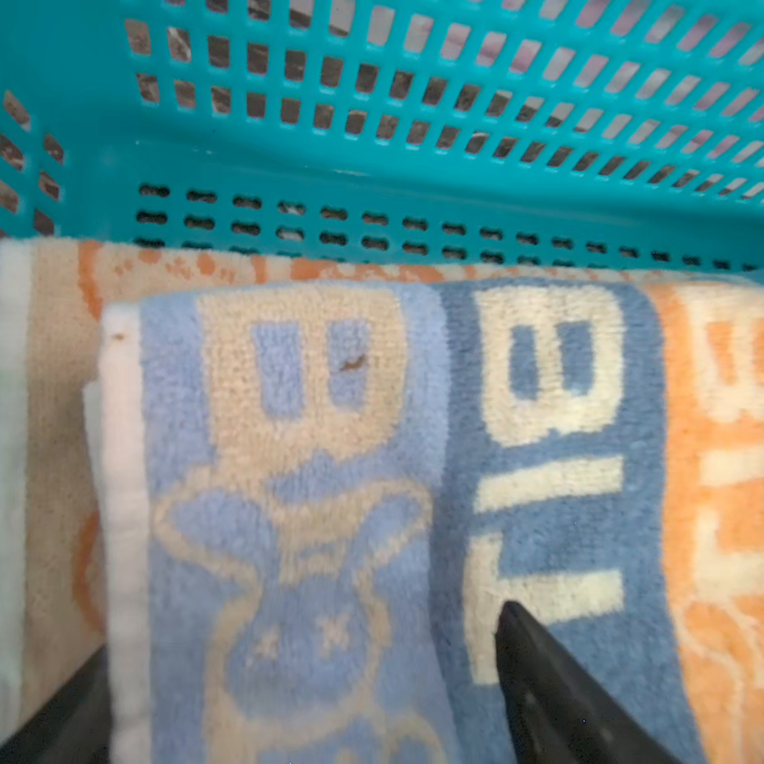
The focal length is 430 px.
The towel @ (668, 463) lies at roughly 10 cm from the camera.
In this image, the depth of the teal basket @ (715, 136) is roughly 15 cm.
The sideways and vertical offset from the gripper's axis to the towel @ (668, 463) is 8 cm right and 2 cm up.
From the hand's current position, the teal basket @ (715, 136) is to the right.
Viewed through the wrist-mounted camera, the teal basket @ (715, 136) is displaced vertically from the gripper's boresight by 9 cm up.
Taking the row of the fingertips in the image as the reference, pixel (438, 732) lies below it.
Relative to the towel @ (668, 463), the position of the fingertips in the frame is lower.
